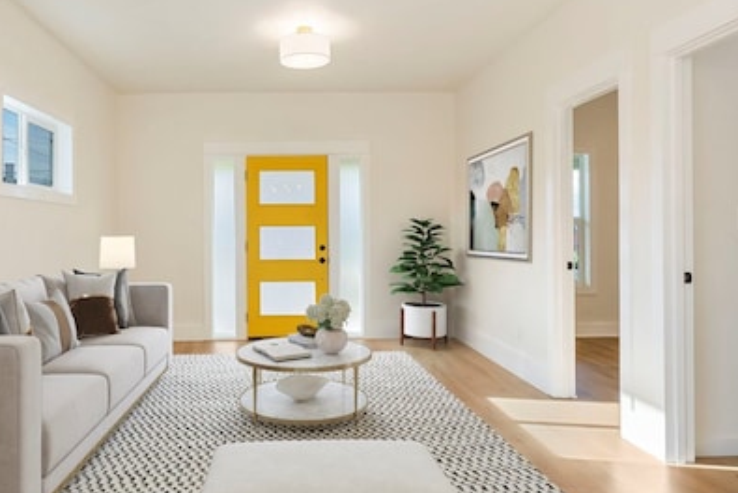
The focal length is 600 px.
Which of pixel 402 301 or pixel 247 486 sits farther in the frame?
pixel 402 301

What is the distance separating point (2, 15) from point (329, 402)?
10.5 feet

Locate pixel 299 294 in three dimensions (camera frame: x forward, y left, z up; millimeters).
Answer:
(6521, 773, -513)

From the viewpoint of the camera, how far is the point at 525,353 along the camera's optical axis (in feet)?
16.2

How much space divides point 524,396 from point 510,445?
1.10 metres

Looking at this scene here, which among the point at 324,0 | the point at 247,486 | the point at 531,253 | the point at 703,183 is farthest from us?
the point at 531,253

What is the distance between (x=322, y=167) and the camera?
650 cm

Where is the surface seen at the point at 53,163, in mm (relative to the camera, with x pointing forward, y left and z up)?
(4706, 2633, 692)

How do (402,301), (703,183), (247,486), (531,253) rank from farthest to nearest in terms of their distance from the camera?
1. (402,301)
2. (531,253)
3. (703,183)
4. (247,486)

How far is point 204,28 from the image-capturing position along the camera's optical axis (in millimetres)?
4257

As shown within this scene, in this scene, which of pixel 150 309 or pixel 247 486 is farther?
pixel 150 309

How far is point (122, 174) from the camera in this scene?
20.1ft

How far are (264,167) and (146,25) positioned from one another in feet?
7.95

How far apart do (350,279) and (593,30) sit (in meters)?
3.59

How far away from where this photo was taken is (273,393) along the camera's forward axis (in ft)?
13.1

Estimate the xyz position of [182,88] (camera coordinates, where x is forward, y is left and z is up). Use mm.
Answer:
(5979, 1940, 1635)

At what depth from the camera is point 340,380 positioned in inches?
180

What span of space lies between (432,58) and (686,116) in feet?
8.63

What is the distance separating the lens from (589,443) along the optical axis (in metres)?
3.48

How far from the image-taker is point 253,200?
6399 mm

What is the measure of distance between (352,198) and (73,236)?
293 centimetres

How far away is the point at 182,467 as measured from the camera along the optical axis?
2.84m

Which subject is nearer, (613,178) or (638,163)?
(638,163)
